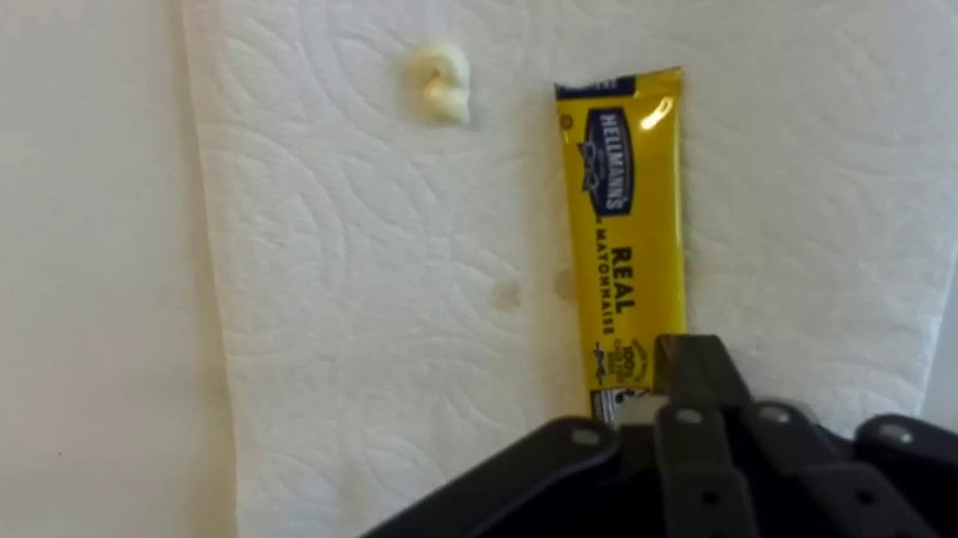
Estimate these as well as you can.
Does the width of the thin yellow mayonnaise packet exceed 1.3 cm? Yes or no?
yes
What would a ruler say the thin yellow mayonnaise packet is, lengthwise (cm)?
7.8
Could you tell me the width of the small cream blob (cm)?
1.2
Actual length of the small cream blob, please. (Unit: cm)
1.8
